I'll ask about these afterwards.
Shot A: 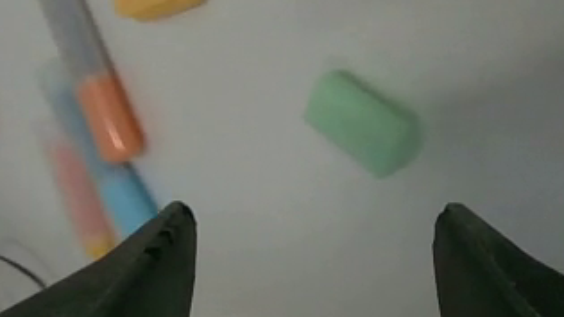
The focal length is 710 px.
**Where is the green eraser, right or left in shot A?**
right

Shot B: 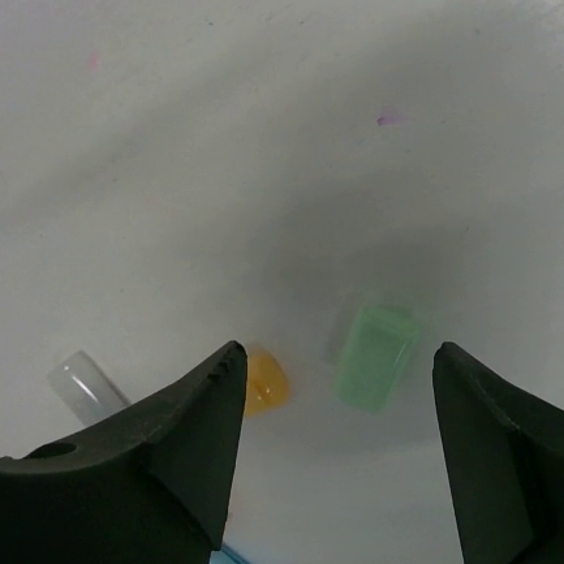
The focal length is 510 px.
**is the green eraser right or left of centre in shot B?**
right

